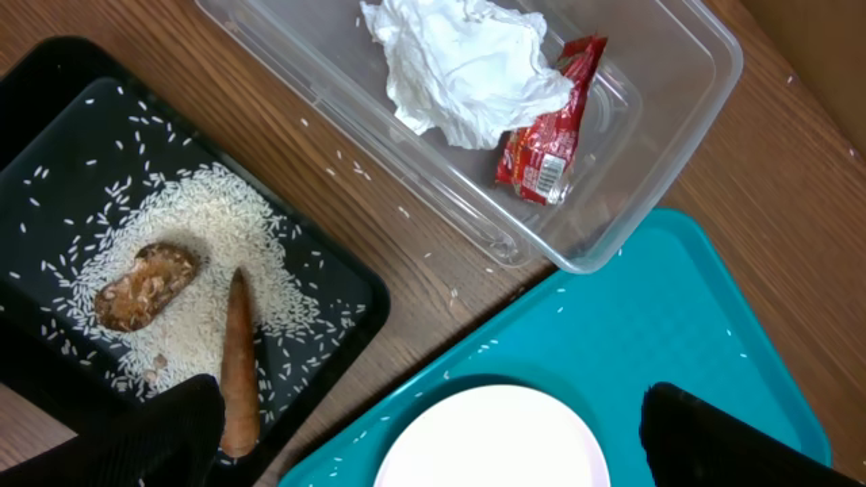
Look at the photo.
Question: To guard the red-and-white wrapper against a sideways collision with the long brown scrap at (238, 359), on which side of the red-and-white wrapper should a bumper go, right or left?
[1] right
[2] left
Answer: 2

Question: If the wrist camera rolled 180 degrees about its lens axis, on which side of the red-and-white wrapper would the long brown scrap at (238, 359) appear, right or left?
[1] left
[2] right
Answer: 2

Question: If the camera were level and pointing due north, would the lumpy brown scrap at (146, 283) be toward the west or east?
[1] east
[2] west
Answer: 2

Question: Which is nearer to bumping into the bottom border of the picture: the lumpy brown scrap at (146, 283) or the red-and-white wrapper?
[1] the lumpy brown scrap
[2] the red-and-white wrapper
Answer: 1

